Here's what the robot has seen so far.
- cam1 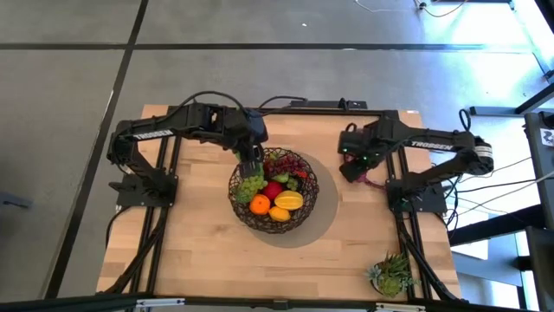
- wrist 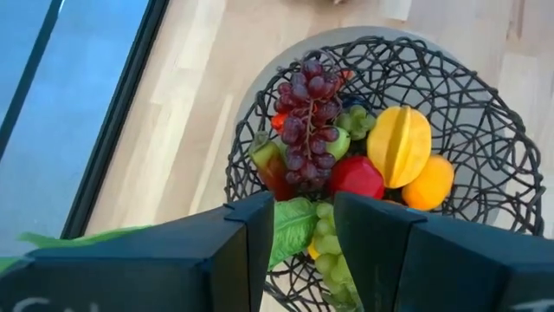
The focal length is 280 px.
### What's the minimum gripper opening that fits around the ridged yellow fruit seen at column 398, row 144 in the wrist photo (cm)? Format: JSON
{"value_cm": 7.2}

